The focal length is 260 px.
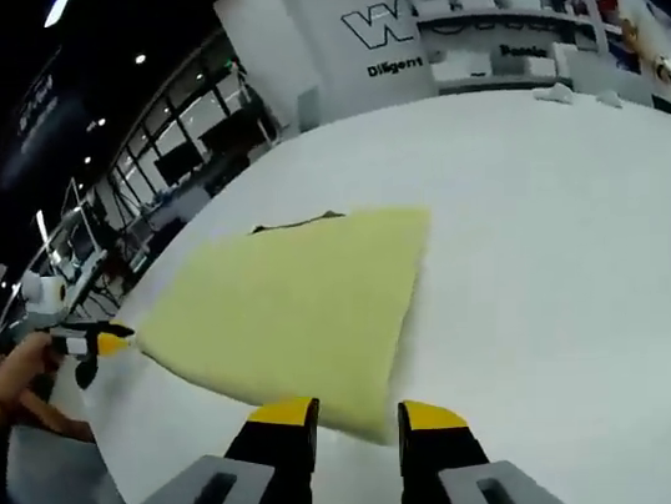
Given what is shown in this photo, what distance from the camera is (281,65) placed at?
1.988m

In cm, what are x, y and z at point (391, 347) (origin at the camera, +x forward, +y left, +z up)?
(15.1, -3.4, -5.8)

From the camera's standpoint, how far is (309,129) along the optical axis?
2.098m

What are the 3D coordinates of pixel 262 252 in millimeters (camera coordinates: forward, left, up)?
(316, 90, 0)

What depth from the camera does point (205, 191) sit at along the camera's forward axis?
6.513 ft

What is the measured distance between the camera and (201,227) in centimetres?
58.4

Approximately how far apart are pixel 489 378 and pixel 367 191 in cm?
27.6

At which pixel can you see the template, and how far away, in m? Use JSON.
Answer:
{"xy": [299, 222], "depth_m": 0.346}

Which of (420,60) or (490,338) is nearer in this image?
(490,338)

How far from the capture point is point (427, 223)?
23.5 centimetres

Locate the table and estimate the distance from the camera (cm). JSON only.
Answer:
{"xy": [561, 255], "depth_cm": 14.4}

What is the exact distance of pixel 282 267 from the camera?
0.271m

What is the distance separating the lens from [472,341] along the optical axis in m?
0.134

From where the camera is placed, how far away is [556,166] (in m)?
0.228

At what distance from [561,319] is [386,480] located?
5.42 inches

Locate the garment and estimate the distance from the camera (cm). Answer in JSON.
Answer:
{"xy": [299, 311], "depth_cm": 21.0}

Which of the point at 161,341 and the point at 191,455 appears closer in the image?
the point at 191,455

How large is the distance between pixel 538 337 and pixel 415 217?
16.0 centimetres

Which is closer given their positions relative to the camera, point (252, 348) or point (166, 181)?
point (252, 348)

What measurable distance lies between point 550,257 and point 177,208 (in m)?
2.632
